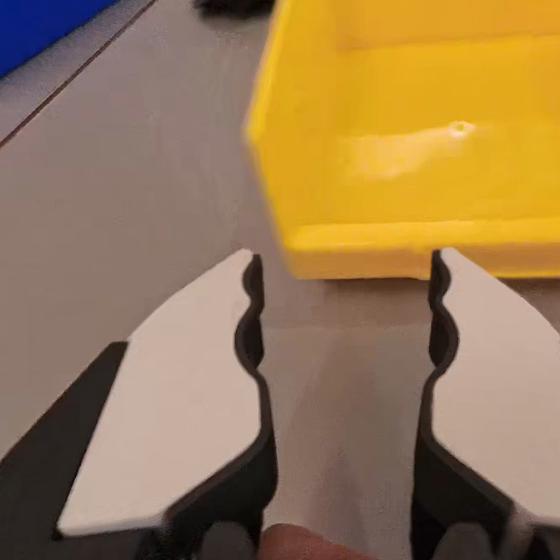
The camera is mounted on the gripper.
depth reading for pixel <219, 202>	325 millimetres
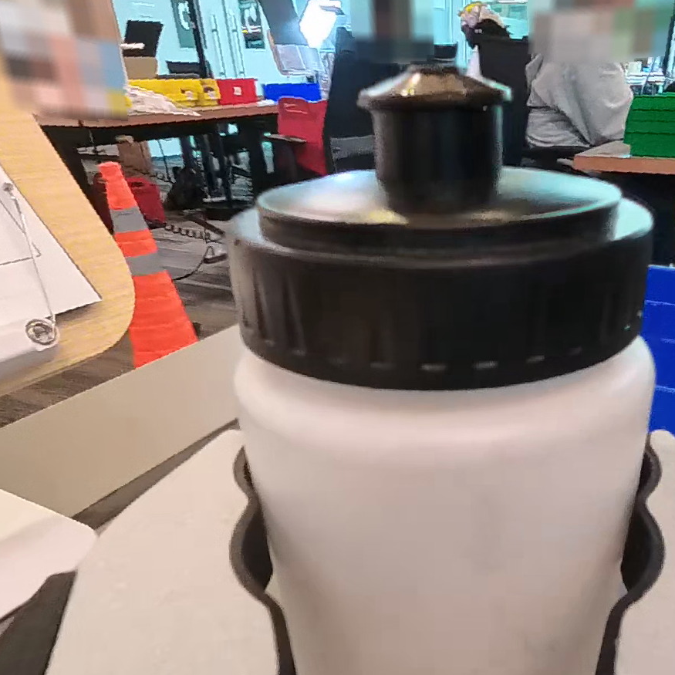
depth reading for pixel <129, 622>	80 millimetres
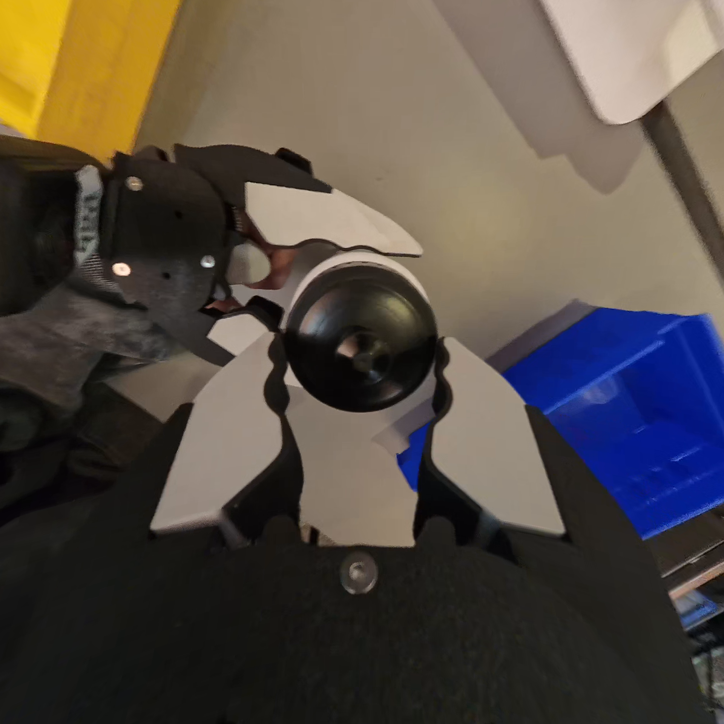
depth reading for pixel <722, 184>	292 millimetres
